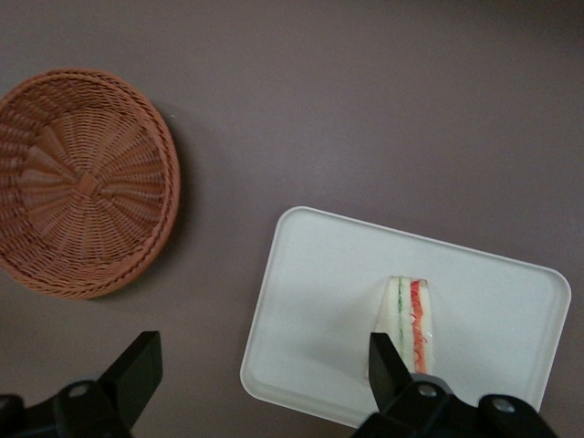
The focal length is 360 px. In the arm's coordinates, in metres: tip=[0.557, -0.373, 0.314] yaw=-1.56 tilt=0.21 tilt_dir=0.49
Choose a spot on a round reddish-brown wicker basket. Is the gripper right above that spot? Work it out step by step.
Round reddish-brown wicker basket: pixel (89, 177)
Going straight down, the gripper lands at: (306, 267)
Gap right in the picture ≈ -0.295 m
Gap up in the picture ≈ 0.124 m
Picture right, in the arm's axes = (cos(yaw), sin(yaw)) = (cos(-1.56), sin(-1.56)) = (0.011, -1.000)
Picture up, in the arm's axes = (-sin(yaw), cos(yaw)) = (1.000, 0.011)
Move = gap right × picture right + gap up × picture up = -0.295 × (0.011, -1.000) + 0.124 × (1.000, 0.011) = (0.121, 0.296) m
New position = tip + move = (0.557, -0.373) + (0.121, 0.296) = (0.678, -0.077) m
Length of the move = √(0.121² + 0.296²) = 0.320 m
Lined up (within 0.02 m)? 0.320 ≥ 0.02, so no
